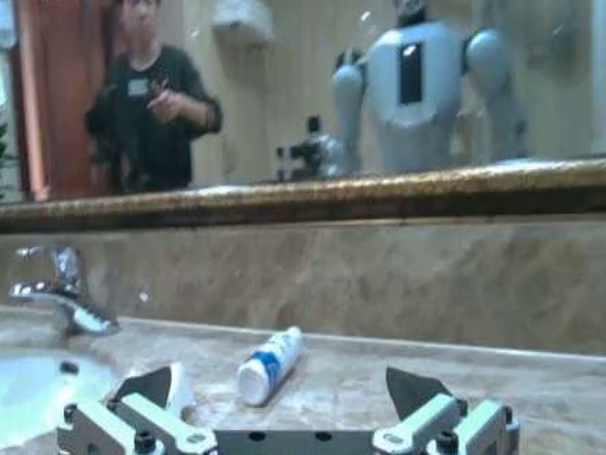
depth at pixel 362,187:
0.641 meters.
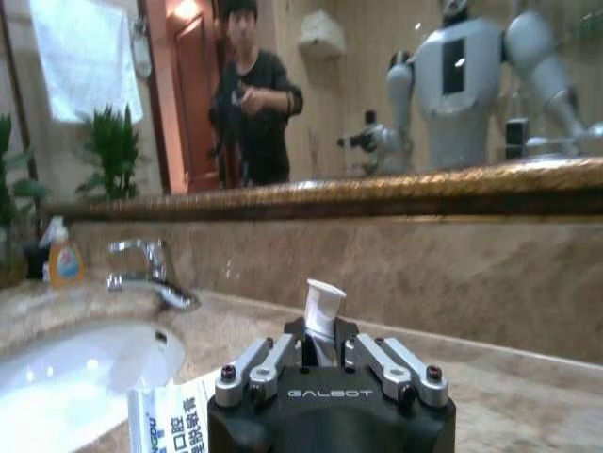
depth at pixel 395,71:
1.183 meters.
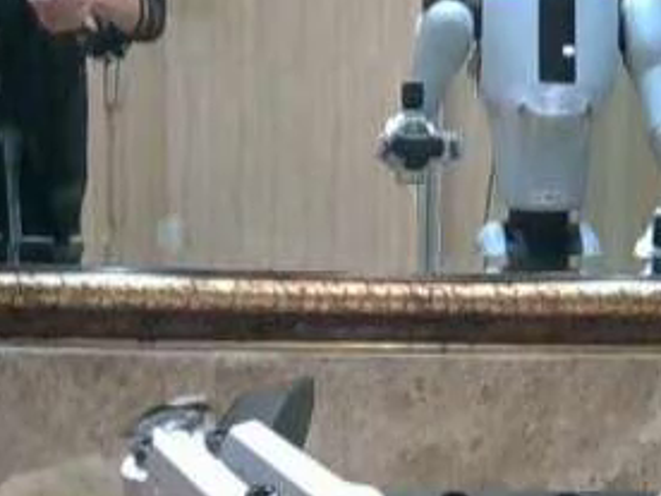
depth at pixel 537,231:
0.824 meters.
